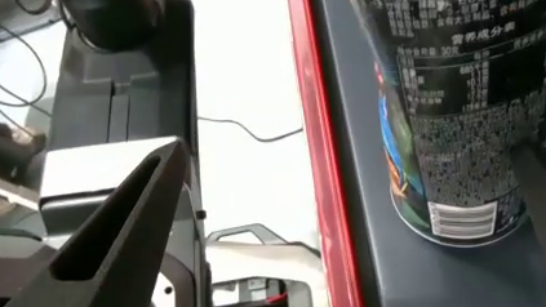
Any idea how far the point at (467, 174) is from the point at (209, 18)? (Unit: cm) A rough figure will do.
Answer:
165
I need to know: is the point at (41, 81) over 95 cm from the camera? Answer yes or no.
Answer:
Yes.
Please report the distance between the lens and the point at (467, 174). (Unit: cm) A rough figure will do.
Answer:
14
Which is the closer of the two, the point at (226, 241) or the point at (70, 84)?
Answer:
point at (70, 84)
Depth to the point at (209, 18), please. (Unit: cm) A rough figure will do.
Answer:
167
